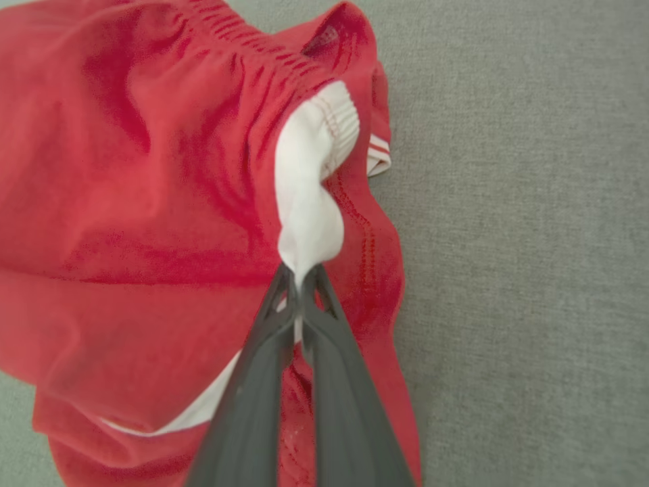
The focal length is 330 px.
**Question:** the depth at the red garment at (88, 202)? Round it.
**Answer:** ~4 in.

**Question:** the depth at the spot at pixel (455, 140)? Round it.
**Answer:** ~6 in.

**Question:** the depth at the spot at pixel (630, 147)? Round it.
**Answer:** ~5 in.

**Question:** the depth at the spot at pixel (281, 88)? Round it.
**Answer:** ~4 in.

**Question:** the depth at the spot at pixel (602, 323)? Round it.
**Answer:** ~5 in.

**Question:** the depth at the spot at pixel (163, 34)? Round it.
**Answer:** ~4 in.

